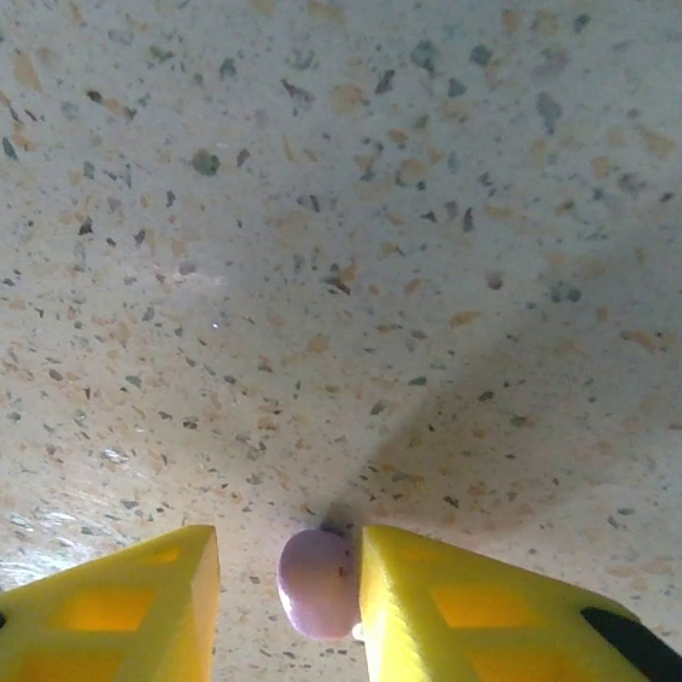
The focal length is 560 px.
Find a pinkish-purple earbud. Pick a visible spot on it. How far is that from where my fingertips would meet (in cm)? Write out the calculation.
Where the fingertips would meet: pixel (287, 553), depth ~ 9.3 cm
Pinkish-purple earbud: pixel (314, 584), depth ~ 9.8 cm
Ahead = object depth - fingertip depth = 9.8 - 9.3 = 0.5 cm
Right of the fingertips ~ 0.5 cm
Down from the fingertips ~ 0.8 cm
Distance = sqrt(ahead**2 + right**2 + down**2) = sqrt(0.5**2 + 0.5**2 + 0.8**2) = 1.1 cm
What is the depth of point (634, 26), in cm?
5.6
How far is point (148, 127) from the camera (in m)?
0.074
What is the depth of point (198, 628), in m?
0.075
